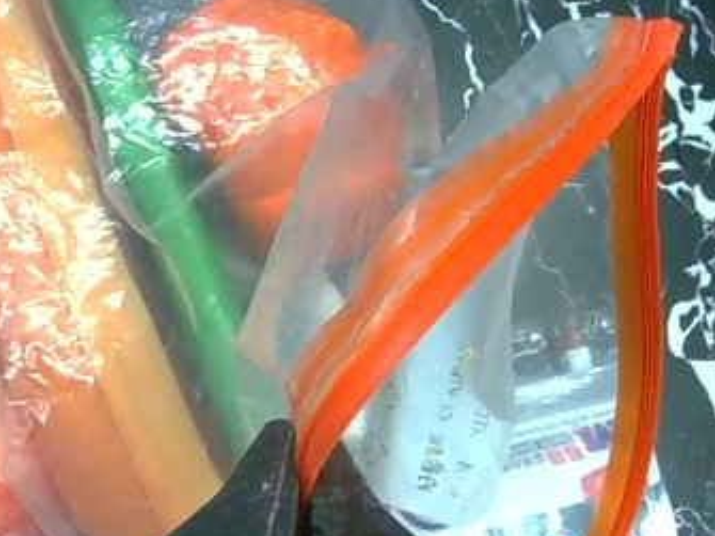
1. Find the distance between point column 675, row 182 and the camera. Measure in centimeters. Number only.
33.9
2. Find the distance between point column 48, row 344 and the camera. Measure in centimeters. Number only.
21.7
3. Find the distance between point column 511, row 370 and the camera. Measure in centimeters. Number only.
29.5
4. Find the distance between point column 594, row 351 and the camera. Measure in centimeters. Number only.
31.5
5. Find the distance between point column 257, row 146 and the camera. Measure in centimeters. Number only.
23.4
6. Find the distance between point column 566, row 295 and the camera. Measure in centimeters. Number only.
32.2
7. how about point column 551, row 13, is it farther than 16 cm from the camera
Yes
